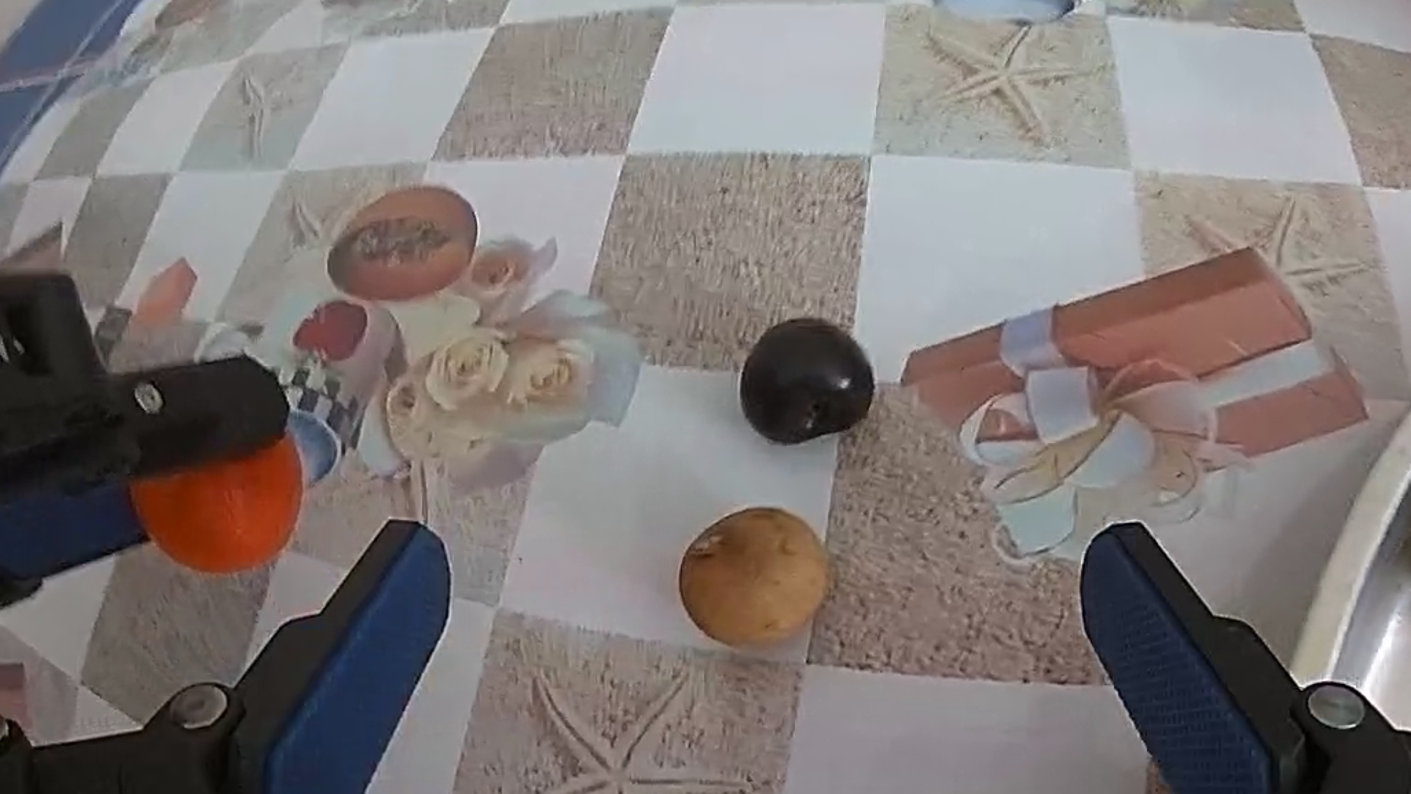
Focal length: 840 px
| the small brown fruit at (758, 573) span across | 1.0 in |
| the small brown fruit at (758, 573) camera distance | 5.5 in |
